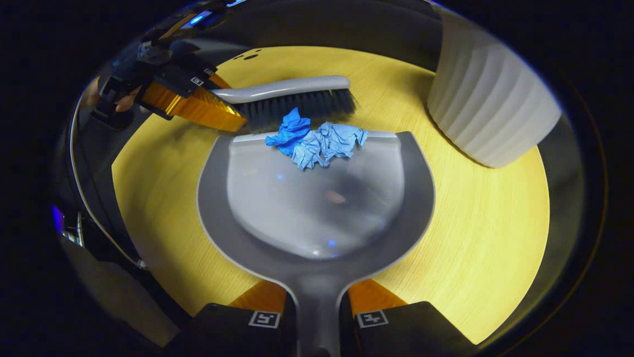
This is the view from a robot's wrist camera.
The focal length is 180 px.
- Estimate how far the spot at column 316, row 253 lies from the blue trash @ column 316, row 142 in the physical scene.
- 12.0 cm
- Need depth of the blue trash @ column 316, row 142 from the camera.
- 17.7 cm
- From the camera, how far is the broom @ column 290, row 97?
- 17.3 cm
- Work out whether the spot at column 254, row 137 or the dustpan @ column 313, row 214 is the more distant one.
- the spot at column 254, row 137
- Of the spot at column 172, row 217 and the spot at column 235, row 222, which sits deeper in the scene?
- the spot at column 172, row 217
